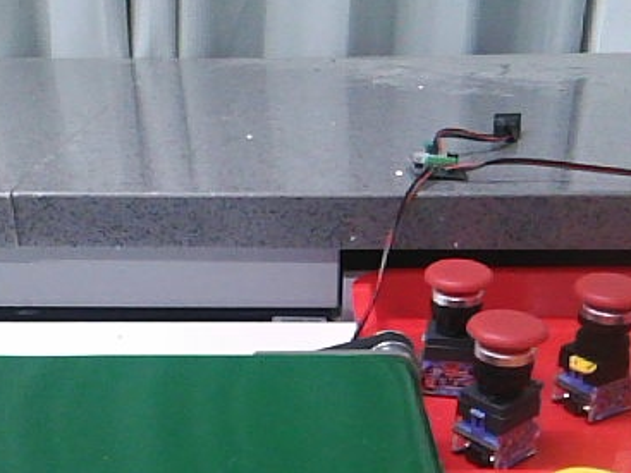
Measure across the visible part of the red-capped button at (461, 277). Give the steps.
Actual span ≈ 3.6 cm
Endpoints: (425, 277), (492, 277)
Span in the image = 492 - 425 = 67 px
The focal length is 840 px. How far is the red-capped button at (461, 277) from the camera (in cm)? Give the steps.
Distance from the camera = focal length * actual span / span in the image = 840 * 3.6 / 67 = 45.1 cm
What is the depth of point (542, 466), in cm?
43.0
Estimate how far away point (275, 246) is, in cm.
56.7
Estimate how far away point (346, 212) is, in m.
0.554
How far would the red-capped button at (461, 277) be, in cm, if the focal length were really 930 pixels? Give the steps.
Distance from the camera = focal length * actual span / span in the image = 930 * 3.6 / 67 = 50.0 cm
